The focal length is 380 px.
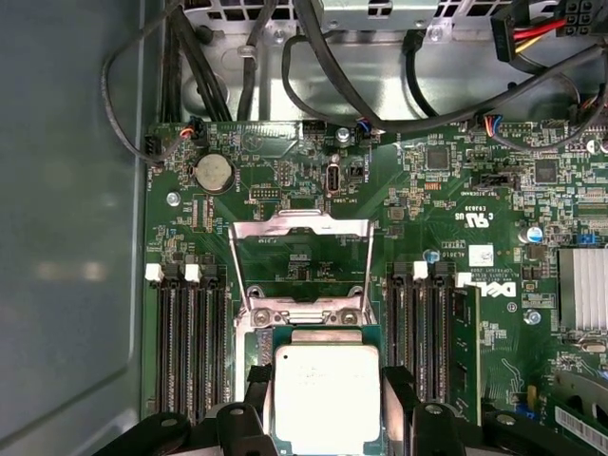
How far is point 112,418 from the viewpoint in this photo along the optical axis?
0.182 meters

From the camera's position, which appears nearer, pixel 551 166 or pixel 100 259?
pixel 100 259

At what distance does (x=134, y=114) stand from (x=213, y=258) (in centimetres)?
8.9

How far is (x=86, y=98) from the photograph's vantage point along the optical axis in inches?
6.35

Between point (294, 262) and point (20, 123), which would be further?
point (294, 262)

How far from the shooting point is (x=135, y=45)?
190mm

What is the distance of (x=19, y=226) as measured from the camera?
0.124 metres

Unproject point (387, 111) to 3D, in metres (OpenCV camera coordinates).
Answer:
(0.049, -0.072, 0.222)

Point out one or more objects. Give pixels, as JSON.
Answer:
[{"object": "cpu cover", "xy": [302, 227]}]

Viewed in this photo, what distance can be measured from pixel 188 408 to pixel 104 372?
0.165 ft

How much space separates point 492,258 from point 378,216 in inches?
2.57

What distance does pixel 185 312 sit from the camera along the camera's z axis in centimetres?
20.3

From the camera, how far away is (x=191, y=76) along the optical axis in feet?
0.755

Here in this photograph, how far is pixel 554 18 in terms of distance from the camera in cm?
15.4

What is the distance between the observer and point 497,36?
173mm

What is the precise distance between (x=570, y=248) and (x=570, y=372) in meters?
0.064

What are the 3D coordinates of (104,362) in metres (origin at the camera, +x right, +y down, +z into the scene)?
(-0.094, 0.061, 0.175)

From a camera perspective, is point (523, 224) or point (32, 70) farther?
point (523, 224)
